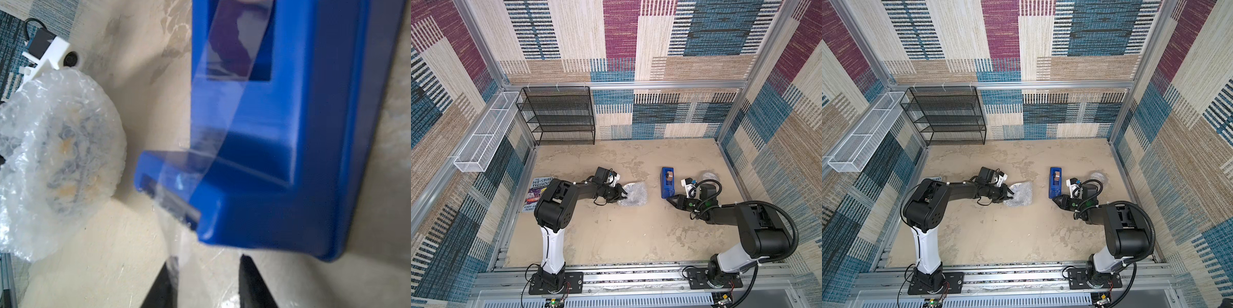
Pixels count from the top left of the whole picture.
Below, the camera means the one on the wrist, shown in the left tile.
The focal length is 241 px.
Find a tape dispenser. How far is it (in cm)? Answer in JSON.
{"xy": [314, 106], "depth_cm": 6.6}
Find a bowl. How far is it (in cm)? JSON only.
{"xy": [76, 152], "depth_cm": 17.6}
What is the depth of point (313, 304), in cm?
9.7
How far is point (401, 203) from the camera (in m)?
0.084
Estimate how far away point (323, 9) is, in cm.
6.2
